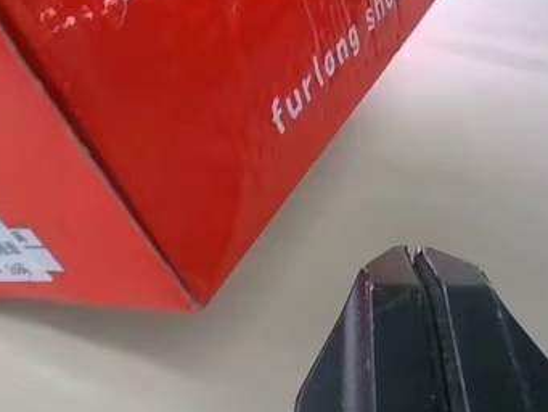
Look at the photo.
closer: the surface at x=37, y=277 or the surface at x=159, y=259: surface at x=159, y=259
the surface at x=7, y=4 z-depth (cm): 10.1
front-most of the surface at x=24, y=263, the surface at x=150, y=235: surface at x=150, y=235
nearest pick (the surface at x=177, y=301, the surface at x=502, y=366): surface at x=502, y=366
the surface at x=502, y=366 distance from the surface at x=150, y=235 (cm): 7.5
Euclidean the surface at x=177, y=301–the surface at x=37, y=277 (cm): 4.8
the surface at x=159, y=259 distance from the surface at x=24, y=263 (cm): 5.1
